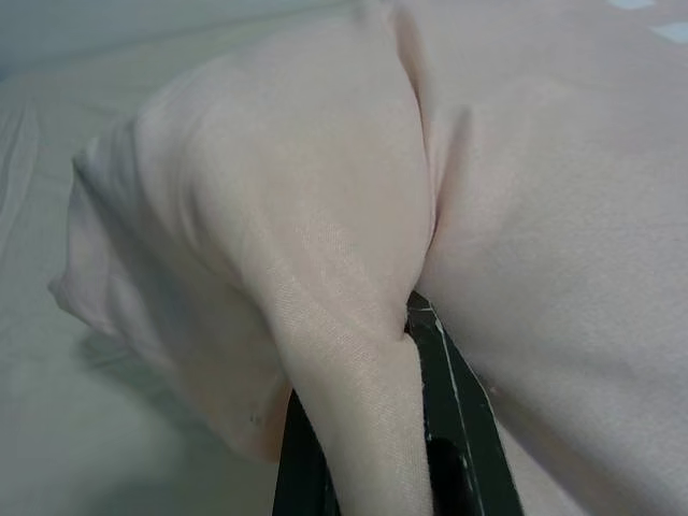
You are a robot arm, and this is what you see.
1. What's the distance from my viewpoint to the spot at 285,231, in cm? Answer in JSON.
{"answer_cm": 7.6}
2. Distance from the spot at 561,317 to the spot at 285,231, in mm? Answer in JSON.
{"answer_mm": 55}
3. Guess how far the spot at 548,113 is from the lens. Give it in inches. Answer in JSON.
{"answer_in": 4.5}
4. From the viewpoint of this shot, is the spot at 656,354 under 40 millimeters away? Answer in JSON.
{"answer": false}
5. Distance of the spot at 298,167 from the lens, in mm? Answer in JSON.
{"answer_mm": 86}
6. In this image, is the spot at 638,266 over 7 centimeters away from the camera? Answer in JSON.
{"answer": true}
